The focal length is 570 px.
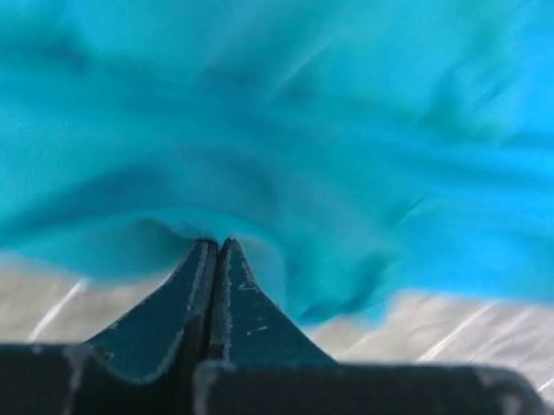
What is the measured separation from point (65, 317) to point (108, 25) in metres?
0.12

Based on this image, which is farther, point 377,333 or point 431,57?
point 377,333

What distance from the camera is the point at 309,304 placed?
0.846ft

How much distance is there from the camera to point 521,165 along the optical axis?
25.3cm

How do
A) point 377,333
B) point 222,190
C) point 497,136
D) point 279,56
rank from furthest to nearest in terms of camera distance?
1. point 377,333
2. point 497,136
3. point 222,190
4. point 279,56

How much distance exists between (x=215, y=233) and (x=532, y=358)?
0.23 metres

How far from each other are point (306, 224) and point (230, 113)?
60 mm

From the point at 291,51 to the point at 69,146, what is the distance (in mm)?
80

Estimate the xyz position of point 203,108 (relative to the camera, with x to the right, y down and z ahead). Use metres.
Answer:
(-0.025, -0.034, 0.193)

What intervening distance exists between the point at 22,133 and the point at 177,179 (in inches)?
2.14

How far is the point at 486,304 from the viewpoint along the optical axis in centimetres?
30.3

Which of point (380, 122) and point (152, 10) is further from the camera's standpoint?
point (380, 122)

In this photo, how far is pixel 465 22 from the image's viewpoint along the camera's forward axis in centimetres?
20.4

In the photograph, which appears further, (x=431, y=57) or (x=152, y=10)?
(x=431, y=57)

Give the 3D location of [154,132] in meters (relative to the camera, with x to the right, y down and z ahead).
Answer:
(-0.042, -0.026, 0.191)

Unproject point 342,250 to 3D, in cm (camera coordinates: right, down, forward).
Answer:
(2.8, 1.8, 24.7)

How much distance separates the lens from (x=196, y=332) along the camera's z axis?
3.40 inches

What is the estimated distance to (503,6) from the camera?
0.21 m

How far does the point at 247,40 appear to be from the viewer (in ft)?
0.60

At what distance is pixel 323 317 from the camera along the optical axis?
0.871ft

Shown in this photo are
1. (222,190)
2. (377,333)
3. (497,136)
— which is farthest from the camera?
(377,333)

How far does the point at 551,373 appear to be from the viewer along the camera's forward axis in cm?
36.4

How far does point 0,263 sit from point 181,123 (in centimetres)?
8.3
